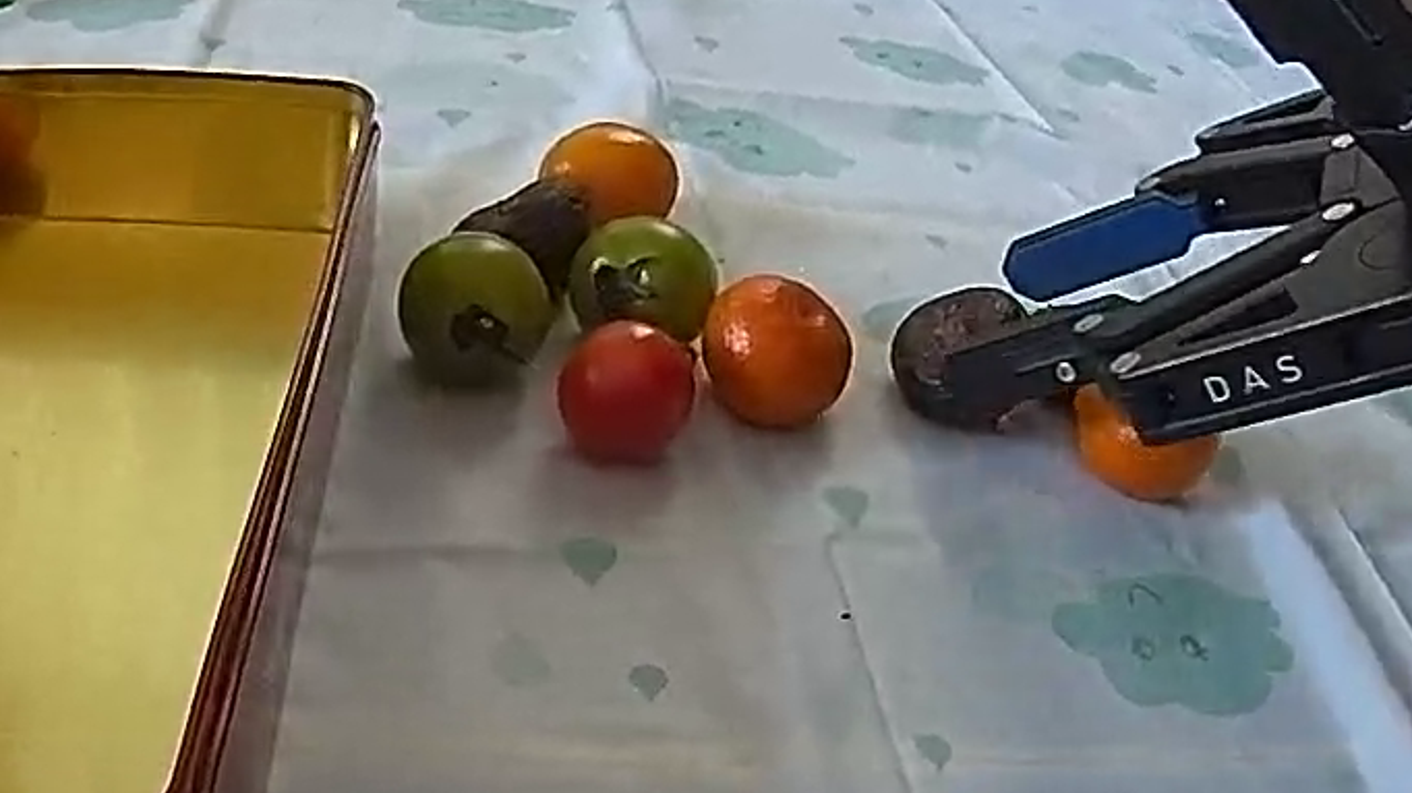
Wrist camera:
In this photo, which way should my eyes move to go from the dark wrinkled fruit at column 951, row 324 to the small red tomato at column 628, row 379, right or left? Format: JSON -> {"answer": "left"}
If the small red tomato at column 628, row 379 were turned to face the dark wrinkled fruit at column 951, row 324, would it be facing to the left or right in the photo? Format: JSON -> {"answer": "right"}
